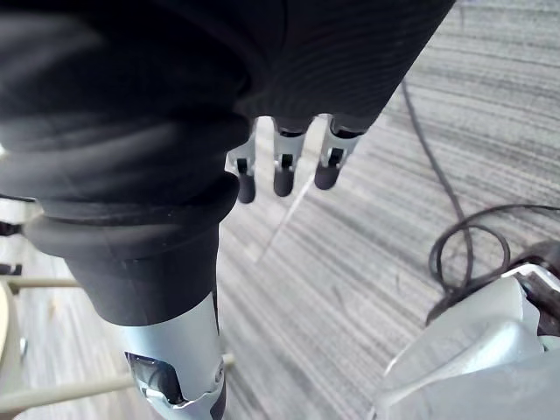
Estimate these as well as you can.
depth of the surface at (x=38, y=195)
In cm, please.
The depth is 5.0 centimeters.
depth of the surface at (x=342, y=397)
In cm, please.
The depth is 46.7 centimeters.
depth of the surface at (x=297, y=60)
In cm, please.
The depth is 6.4 centimeters.
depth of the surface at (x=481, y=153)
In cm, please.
The depth is 40.2 centimeters.
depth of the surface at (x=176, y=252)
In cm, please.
The depth is 6.0 centimeters.
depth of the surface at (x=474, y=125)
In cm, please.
The depth is 41.4 centimeters.
